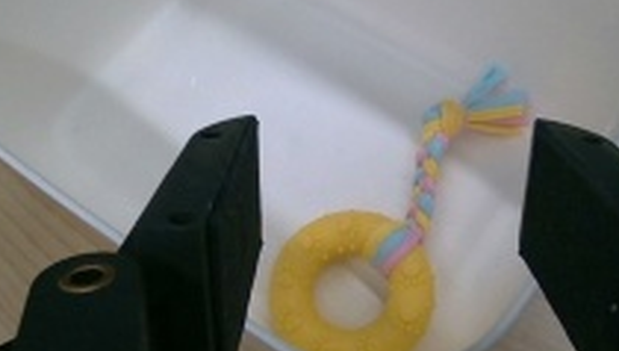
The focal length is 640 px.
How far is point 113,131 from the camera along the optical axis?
338mm

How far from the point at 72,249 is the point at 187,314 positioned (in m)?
0.259

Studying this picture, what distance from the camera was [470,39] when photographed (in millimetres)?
298

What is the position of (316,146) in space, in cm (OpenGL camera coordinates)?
(0.4, 1.5, -32.0)

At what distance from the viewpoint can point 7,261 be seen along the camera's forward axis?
317mm

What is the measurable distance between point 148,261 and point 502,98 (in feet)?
0.838

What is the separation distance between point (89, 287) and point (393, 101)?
267mm

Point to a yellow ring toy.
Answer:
(352,290)

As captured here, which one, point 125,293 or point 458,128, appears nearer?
point 125,293

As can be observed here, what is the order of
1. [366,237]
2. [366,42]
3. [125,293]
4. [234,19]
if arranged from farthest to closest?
1. [234,19]
2. [366,42]
3. [366,237]
4. [125,293]

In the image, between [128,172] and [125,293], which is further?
[128,172]

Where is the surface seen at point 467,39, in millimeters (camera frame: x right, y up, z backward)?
(75, 65, -299)

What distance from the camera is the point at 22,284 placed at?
12.23 inches

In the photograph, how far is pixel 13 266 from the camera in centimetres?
31.5

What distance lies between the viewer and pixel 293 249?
286 mm

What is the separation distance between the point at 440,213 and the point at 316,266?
0.063 m

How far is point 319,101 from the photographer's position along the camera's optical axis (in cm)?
33.1

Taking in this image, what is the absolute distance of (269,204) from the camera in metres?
0.311
